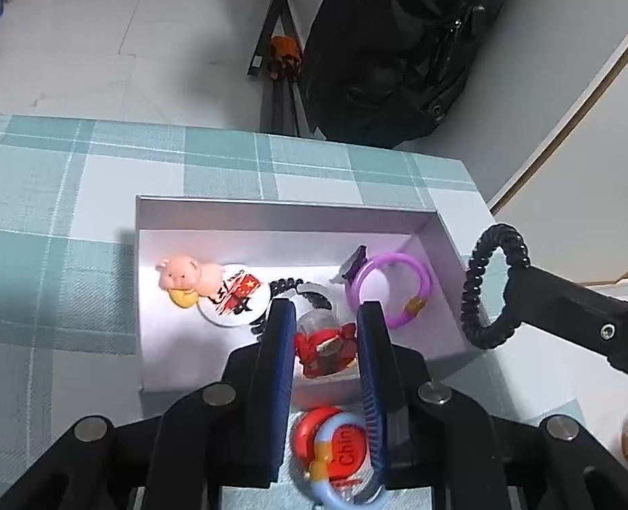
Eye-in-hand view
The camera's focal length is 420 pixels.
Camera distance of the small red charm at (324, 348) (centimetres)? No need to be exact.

12 centimetres

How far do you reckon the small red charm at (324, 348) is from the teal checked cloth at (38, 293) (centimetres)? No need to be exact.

17 centimetres

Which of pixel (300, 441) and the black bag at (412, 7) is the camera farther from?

The black bag at (412, 7)

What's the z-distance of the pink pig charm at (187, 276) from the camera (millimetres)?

219 millimetres

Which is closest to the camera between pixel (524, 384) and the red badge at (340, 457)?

The red badge at (340, 457)

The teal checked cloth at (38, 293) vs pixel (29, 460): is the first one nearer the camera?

No

